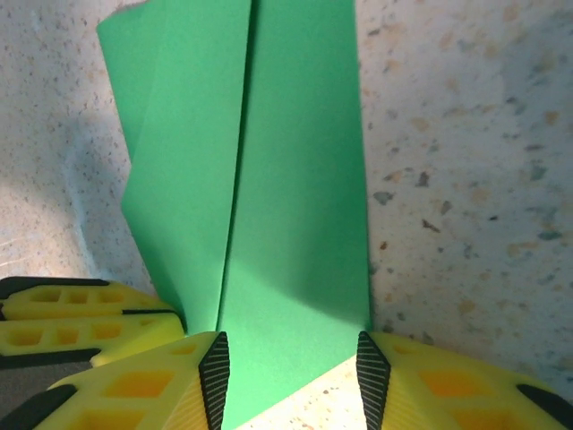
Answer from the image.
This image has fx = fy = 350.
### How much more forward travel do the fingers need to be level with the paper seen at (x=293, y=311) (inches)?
0.6 in

